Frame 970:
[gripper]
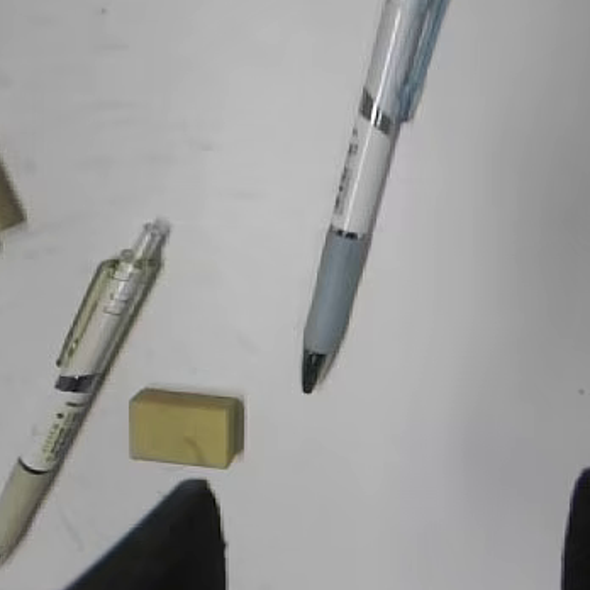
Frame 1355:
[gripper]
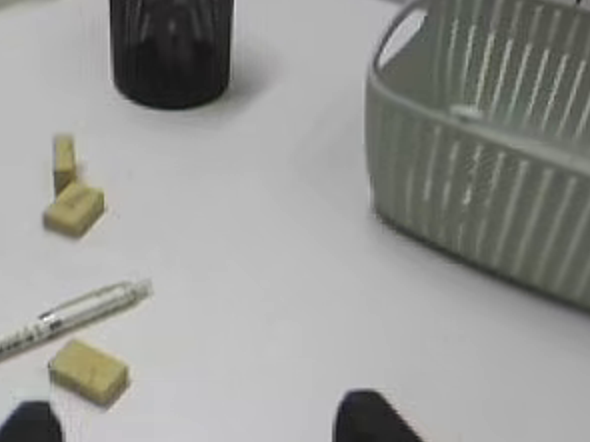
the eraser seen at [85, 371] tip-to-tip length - 4 centimetres.
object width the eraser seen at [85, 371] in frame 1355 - 2 centimetres.
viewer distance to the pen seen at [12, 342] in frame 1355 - 47 centimetres.
